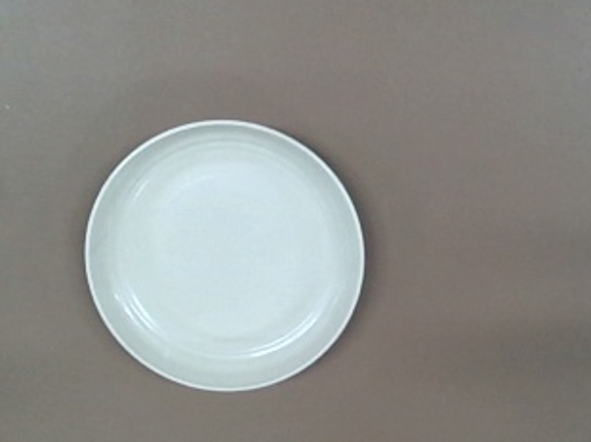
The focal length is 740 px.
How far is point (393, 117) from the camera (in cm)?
53.0
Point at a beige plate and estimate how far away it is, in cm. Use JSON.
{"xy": [225, 254], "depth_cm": 54.5}
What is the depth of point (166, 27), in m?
0.519
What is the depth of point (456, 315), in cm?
55.7
